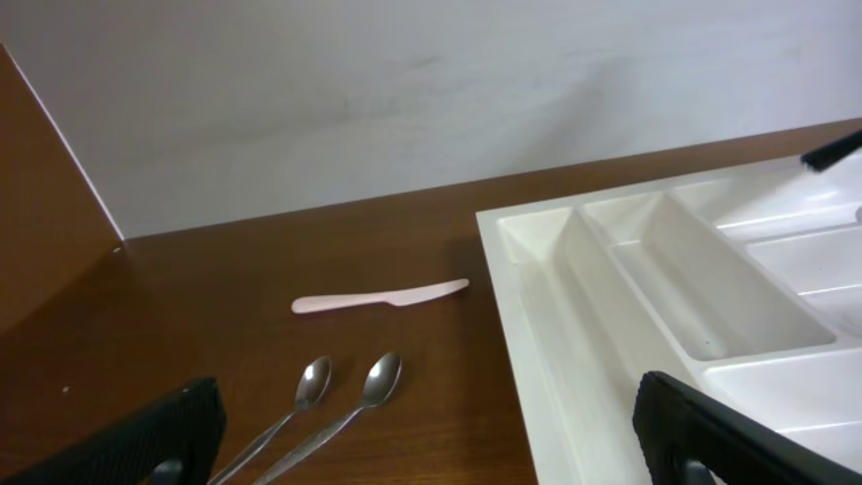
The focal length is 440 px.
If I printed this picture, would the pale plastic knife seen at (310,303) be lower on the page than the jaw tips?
no

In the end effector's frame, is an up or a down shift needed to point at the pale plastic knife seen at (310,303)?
down

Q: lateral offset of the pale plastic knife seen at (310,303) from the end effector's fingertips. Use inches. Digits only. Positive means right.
-4.8

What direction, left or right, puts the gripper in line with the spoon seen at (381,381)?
left

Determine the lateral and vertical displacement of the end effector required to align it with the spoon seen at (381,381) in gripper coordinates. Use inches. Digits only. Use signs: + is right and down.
(-1.4, 6.1)

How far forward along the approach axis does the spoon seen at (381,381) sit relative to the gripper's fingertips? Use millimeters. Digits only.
167

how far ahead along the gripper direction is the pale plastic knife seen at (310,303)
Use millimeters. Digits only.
292

